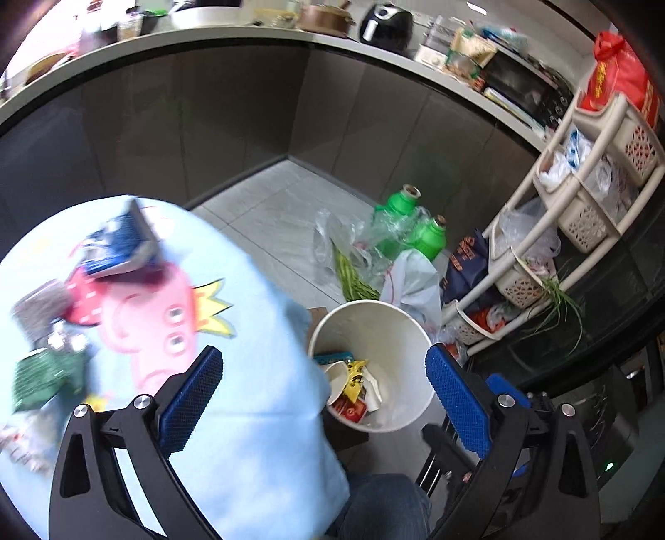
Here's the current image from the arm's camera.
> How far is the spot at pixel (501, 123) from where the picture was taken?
0.695m
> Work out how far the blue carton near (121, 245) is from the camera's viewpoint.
0.169m
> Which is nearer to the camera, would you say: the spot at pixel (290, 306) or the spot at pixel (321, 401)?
the spot at pixel (321, 401)
